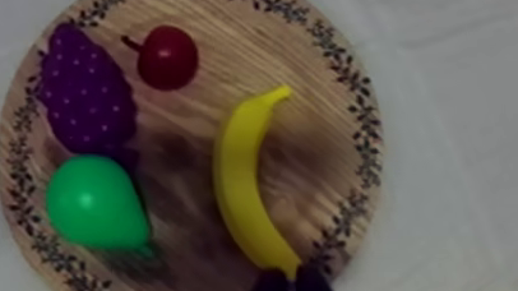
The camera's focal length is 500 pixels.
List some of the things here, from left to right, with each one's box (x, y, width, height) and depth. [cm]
- purple toy grapes: [38, 23, 100, 144], 30.9 cm
- green toy pear: [46, 156, 105, 94], 29.5 cm
- red toy cherry: [122, 26, 77, 65], 33.8 cm
- yellow toy banana: [213, 86, 87, 192], 34.8 cm

